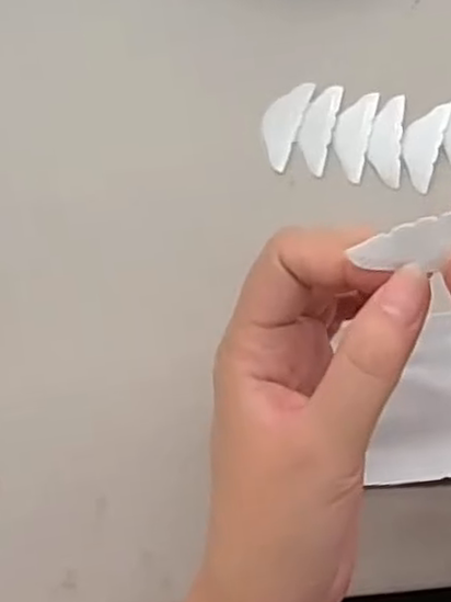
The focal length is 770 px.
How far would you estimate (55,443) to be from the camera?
0.343 metres

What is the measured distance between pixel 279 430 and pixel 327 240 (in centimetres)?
5.9

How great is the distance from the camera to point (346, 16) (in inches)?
13.87

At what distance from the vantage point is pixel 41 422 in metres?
0.344

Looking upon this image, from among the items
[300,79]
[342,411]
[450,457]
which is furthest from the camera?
[300,79]

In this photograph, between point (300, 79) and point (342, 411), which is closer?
point (342, 411)

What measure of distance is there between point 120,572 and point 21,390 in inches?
3.54

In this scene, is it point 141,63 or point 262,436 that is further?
point 141,63

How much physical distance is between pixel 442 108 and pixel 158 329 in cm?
16.1

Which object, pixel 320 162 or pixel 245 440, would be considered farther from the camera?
pixel 320 162

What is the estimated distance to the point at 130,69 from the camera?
0.364 m

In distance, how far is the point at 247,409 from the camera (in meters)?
0.237

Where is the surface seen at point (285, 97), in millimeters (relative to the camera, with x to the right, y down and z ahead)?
(27, -91, 352)

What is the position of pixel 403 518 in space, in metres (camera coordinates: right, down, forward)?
(0.076, 0.093, 0.322)

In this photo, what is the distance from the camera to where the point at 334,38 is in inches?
13.85

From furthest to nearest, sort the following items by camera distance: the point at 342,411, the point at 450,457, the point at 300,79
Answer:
1. the point at 300,79
2. the point at 450,457
3. the point at 342,411

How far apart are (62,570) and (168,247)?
147mm

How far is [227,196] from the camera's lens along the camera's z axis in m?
0.350

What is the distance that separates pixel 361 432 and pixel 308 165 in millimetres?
164

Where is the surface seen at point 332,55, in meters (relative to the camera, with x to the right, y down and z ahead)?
(0.048, -0.110, 0.351)

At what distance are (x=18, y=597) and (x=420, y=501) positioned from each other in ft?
0.580

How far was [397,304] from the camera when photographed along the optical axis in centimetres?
22.1

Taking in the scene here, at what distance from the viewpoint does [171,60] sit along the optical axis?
36.2 cm
